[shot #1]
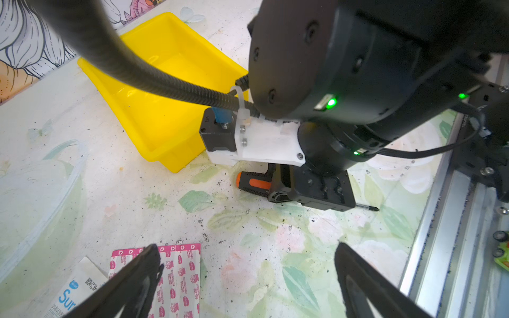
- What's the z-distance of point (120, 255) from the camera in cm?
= 23.7
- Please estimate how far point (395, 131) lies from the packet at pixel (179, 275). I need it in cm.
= 26.4
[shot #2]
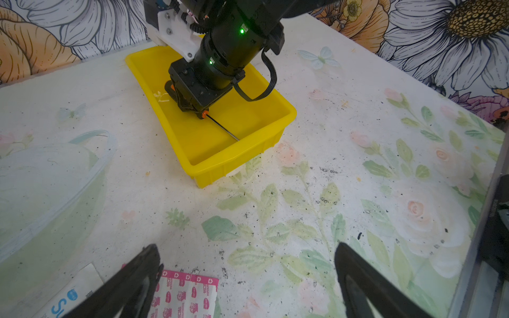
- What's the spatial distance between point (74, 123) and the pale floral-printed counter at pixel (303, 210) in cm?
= 41.0
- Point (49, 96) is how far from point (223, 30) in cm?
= 37.4
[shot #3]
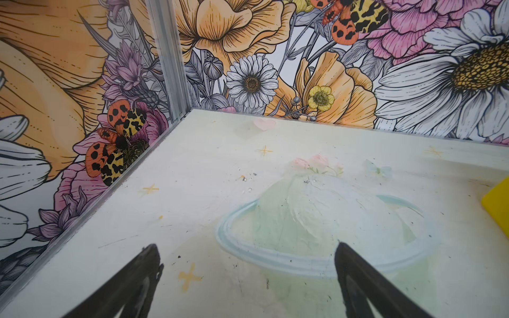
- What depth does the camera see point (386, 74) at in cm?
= 37.3
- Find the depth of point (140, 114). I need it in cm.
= 38.9
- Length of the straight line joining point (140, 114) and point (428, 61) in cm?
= 59.4
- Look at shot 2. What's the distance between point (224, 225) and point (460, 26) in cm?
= 69.7
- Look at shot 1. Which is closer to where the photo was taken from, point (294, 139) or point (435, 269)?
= point (294, 139)
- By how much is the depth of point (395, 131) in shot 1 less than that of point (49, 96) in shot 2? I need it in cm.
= 21.9
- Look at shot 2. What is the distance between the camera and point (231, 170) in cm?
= 28.9
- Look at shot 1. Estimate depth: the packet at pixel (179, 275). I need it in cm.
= 22.4
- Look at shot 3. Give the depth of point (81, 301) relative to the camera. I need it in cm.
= 16.8
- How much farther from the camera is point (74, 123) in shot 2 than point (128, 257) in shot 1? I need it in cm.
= 7.6
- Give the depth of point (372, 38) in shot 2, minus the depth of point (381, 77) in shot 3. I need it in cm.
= 19.5
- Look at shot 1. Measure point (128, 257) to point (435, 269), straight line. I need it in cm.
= 38.4
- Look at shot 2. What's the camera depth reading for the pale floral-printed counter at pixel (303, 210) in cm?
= 27.3
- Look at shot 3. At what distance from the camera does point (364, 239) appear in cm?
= 21.3
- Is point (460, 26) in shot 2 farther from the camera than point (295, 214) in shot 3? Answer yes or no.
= Yes
